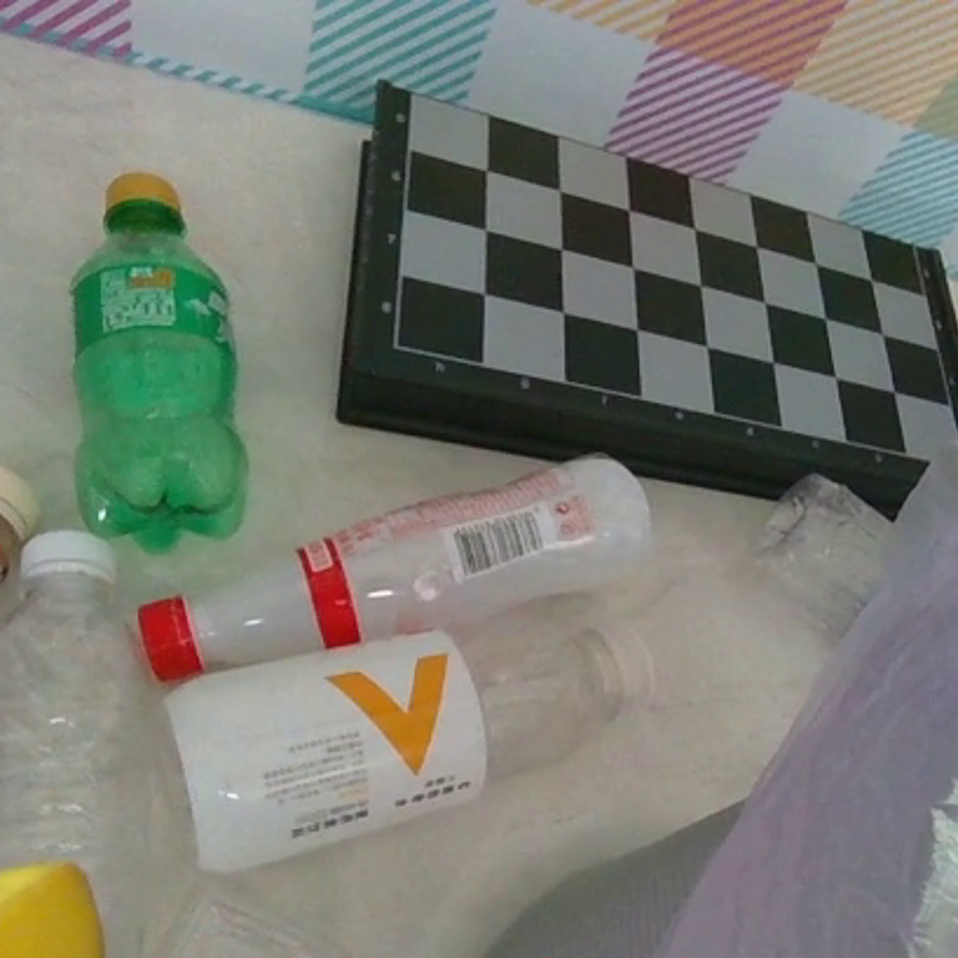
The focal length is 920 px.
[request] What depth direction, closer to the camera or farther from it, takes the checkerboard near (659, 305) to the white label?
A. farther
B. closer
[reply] B. closer
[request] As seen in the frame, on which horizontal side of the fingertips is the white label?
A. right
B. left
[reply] B. left
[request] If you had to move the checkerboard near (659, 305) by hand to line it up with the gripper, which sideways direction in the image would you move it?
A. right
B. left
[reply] B. left
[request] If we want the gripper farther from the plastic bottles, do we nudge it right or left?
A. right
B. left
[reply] A. right
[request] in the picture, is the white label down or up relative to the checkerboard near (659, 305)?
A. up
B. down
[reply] B. down
